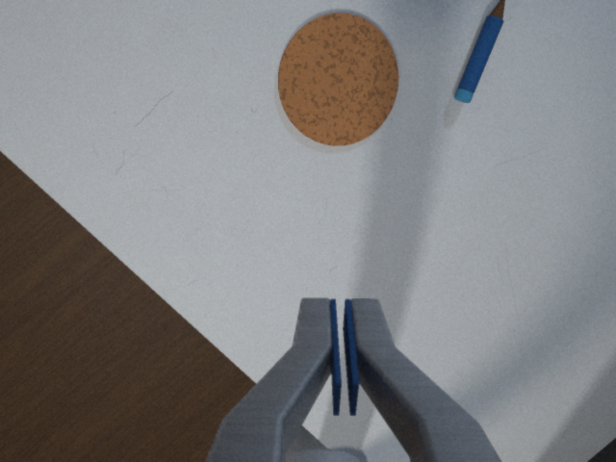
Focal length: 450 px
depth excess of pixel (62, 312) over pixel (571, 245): 0.790 m
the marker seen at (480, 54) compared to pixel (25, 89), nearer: pixel (25, 89)
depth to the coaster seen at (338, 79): 0.359 m
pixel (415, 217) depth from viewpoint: 0.420 m
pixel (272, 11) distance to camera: 0.335 m
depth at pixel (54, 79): 0.312 m
